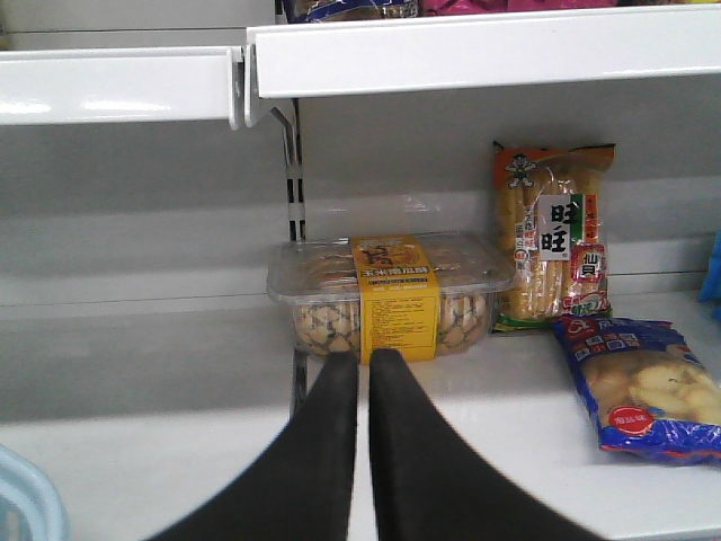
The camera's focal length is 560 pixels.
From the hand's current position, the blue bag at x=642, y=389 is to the right.
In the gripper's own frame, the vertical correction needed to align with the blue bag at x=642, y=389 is 187mm down.
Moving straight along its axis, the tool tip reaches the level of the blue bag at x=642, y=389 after 267mm.
